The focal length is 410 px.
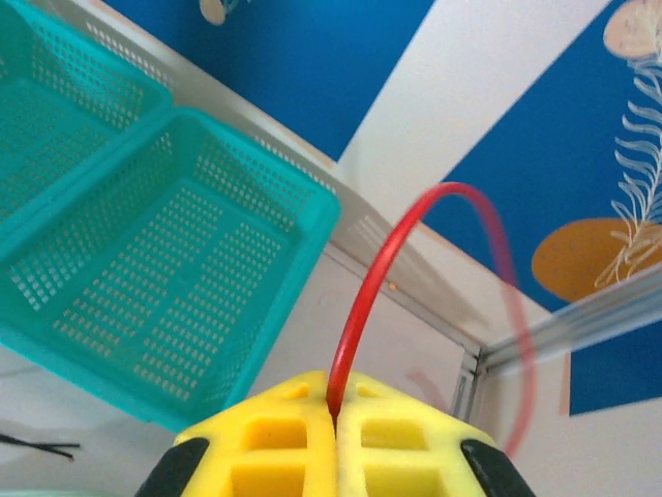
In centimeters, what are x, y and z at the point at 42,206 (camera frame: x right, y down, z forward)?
(-28.2, -4.1, 39.7)

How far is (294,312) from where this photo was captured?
57.3 cm

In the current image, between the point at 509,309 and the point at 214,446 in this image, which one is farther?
the point at 509,309

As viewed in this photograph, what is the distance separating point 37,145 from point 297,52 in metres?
0.368

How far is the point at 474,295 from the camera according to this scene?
624 mm

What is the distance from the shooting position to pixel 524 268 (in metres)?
0.549

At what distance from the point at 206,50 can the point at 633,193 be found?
1.754ft

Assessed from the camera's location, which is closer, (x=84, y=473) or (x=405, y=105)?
(x=84, y=473)

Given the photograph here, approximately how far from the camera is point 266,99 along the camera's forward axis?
1.788ft

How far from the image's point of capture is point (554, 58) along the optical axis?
37.6 centimetres

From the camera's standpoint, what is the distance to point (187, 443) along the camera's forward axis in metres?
0.063

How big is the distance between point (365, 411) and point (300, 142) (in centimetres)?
52.9

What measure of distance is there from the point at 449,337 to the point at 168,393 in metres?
0.433

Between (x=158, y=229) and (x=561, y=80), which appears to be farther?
(x=158, y=229)

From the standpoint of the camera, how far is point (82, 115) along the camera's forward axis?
58.6cm

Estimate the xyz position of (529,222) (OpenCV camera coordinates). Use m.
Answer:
(0.248, -0.033, 0.500)

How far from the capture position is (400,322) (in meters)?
0.632
